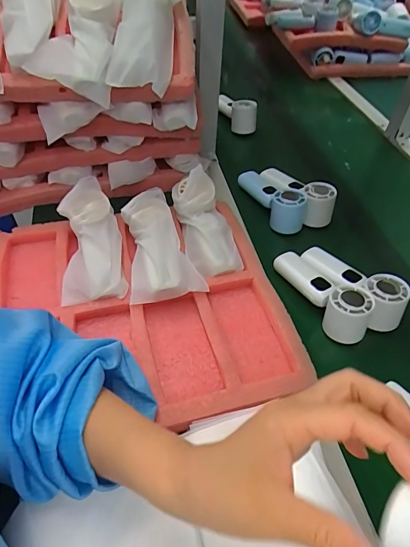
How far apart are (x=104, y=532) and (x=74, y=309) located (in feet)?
0.778

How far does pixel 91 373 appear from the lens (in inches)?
12.41

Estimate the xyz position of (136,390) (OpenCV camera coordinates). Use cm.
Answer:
(-6.6, 11.3, 36.0)

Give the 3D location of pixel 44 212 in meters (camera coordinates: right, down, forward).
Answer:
(-0.273, -0.104, 0.630)

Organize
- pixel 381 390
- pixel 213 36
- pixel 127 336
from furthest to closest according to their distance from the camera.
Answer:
pixel 213 36, pixel 127 336, pixel 381 390

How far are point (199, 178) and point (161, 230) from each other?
0.098 meters

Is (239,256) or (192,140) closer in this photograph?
(239,256)

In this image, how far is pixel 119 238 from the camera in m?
0.488

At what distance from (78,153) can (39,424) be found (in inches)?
17.29

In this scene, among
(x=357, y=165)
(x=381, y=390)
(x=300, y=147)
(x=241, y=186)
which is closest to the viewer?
(x=381, y=390)

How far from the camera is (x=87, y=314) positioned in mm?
457

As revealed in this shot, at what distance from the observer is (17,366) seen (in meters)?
0.291

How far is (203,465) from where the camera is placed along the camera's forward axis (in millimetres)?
219

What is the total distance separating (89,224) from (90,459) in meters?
0.304

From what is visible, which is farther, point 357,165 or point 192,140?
point 357,165

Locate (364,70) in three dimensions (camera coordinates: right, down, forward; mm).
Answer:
(443, -566, 1031)

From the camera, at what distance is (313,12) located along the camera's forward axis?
38.71 inches

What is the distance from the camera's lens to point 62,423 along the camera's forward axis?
282 millimetres

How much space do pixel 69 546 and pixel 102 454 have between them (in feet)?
0.378

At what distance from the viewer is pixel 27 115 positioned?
20.38 inches

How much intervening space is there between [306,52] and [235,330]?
865 mm

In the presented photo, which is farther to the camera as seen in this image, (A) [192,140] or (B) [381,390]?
(A) [192,140]

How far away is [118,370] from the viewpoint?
361 mm
